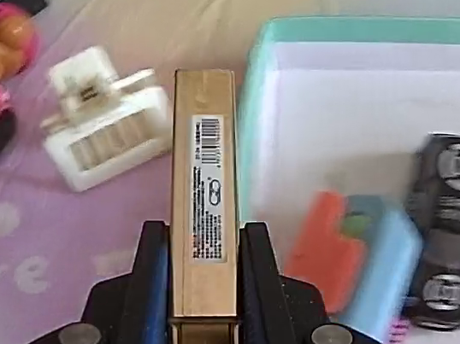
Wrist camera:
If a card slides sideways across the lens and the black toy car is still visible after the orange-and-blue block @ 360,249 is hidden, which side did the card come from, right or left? left
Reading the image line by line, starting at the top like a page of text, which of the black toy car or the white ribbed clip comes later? the black toy car
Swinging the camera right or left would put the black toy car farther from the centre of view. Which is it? left
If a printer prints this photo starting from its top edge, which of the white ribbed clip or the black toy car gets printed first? the white ribbed clip
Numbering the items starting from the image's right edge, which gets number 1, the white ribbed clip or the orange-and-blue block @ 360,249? the orange-and-blue block
